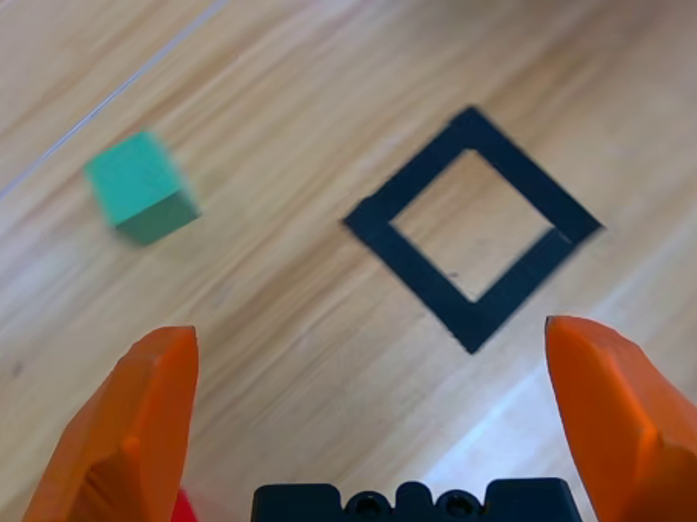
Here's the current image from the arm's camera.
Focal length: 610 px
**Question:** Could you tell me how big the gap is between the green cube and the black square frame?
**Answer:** 7.9 centimetres

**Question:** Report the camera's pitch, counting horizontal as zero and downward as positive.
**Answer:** 76°

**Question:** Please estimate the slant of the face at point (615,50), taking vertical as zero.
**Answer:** 90°

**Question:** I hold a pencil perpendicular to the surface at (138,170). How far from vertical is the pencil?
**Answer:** 1°

